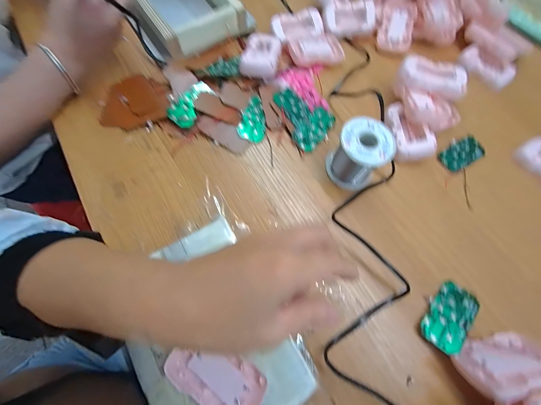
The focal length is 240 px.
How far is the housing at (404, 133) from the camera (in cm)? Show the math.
Edge pixels: (398, 101), (415, 161)
Actual size ≈ 8.6 cm
Apparent size = √((415 − 398)² + (161 − 101)²) = 62 px
Depth = focal length × actual size ÷ apparent size = 240 × 8.6 ÷ 62 = 33.3 cm
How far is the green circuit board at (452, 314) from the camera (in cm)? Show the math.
Edge pixels: (465, 288), (436, 348)
Actual size ≈ 7.1 cm
Apparent size = √((465 − 436)² + (348 − 288)²) = 67 px
Depth = focal length × actual size ÷ apparent size = 240 × 7.1 ÷ 67 = 25.4 cm
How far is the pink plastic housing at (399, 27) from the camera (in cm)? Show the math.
Edge pixels: (401, 0), (390, 53)
Actual size ≈ 9.5 cm
Apparent size = √((401 − 390)² + (53 − 0)²) = 54 px
Depth = focal length × actual size ÷ apparent size = 240 × 9.5 ÷ 54 = 42.2 cm
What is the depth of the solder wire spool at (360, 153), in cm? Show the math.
Edge pixels: (330, 179), (386, 126)
Actual size ≈ 9.5 cm
Apparent size = √((386 − 330)² + (179 − 126)²) = 77 px
Depth = focal length × actual size ÷ apparent size = 240 × 9.5 ÷ 77 = 29.6 cm
